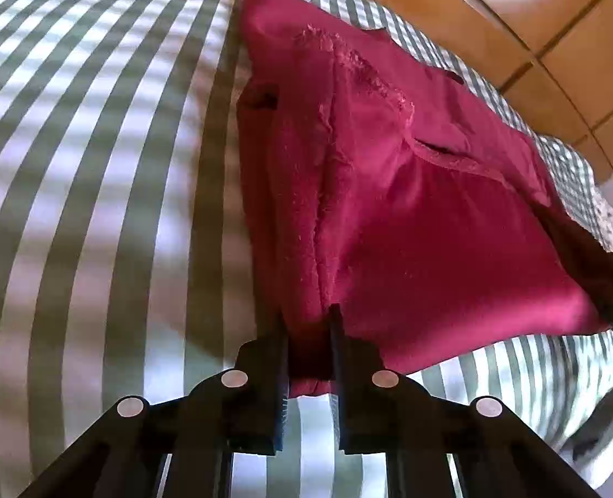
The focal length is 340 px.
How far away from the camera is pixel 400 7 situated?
441 millimetres

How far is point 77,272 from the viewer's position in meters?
0.102

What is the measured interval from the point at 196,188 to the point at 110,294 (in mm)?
62

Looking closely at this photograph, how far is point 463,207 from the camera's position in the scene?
21.8 centimetres

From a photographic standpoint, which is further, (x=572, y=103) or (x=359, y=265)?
(x=572, y=103)

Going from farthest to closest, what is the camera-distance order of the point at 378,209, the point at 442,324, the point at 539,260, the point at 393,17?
the point at 393,17 > the point at 539,260 > the point at 378,209 > the point at 442,324

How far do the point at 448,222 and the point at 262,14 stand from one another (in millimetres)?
220

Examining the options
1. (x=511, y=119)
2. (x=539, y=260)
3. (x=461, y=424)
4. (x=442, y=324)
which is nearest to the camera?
(x=461, y=424)

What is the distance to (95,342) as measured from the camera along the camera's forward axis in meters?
0.095

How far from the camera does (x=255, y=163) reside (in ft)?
0.530

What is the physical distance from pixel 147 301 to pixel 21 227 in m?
0.061

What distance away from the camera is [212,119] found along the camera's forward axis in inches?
6.72

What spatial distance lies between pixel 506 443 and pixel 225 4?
34.3 cm

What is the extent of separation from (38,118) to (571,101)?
0.972 m

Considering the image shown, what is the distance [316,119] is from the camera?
0.446 ft

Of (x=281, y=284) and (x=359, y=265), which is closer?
(x=281, y=284)

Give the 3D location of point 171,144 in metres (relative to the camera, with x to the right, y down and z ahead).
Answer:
(-0.065, -0.050, 0.149)

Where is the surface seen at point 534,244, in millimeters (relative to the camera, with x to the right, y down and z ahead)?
(183, -2, 227)

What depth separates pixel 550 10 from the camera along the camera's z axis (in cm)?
39.5

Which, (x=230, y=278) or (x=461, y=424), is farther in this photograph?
(x=230, y=278)

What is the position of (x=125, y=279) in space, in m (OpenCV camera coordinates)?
(-0.066, 0.012, 0.111)

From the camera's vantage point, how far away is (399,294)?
6.22 inches

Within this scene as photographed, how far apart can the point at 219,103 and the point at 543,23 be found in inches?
26.28
